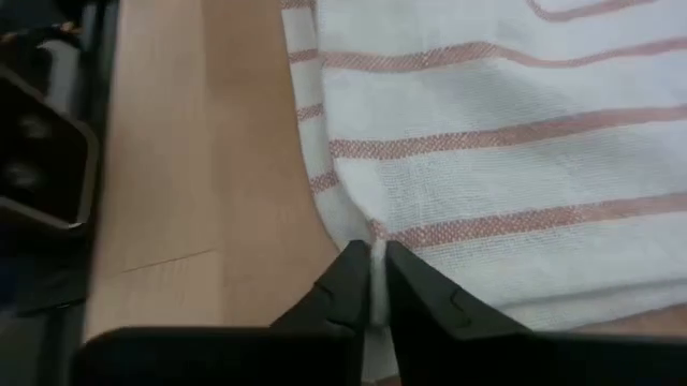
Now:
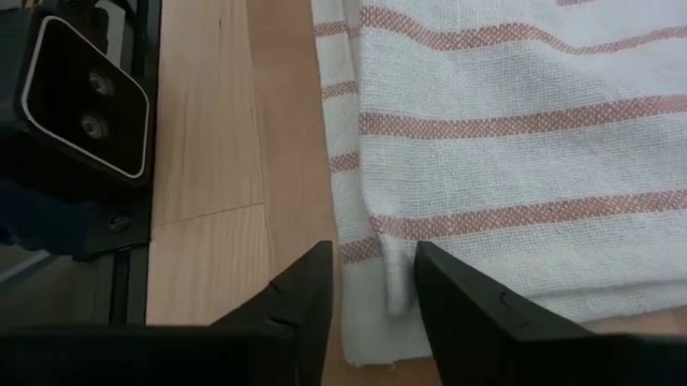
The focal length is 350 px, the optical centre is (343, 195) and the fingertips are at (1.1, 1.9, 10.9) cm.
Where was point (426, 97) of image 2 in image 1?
[394, 116]
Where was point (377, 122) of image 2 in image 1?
[345, 146]
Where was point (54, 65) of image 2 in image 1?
out of view
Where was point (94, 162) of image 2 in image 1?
[25, 212]
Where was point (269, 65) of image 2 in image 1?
[233, 102]
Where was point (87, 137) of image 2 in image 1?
[14, 187]
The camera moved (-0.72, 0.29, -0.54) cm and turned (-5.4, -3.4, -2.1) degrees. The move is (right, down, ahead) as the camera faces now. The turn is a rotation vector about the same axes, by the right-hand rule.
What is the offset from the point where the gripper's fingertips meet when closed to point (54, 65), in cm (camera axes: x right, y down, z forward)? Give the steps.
In image 1: out of view, so can't triangulate
Estimated depth ≈ 10.2 cm
Right of the camera ≈ -8.6 cm
Down from the camera ≈ -3.8 cm
Offset = (right, down, depth) − fingertips = (-8.6, -3.8, 10.2) − (1.1, 1.9, 10.9) = (-9.7, -5.7, -0.7) cm
Between the fingers? no
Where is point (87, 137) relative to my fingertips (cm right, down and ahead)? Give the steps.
In image 1: (14, 187)
Lens distortion: small
Without the rotation = (14, 187) rotated by (5.4, 3.4, 2.1) degrees = (50, 144)
Shift in x = 50 − 87 = -37 px
Pixels from centre = 50 − 343 = -293 px
Depth = (focal length × move right − pixels from centre × move ahead) ÷ shift = (350 × (-0.72) − (-293) × (-0.54)) ÷ (-37) = (-252 − 158.22) ÷ (-37) = -410.22 ÷ (-37) = 11.1 cm
Right of the camera = (x − centre x) × depth ÷ focal length = (87 − 343) × 11.1 ÷ 350 = -8.1 cm
Down from the camera = (y − centre y) × depth ÷ focal length = (137 − 195) × 11.1 ÷ 350 = -1.8 cm
Offset = (right, down, depth) − fingertips = (-8.1, -1.8, 11.1) − (1.1, 1.9, 10.9) = (-9.2, -3.7, 0.2) cm
Between the fingers? no
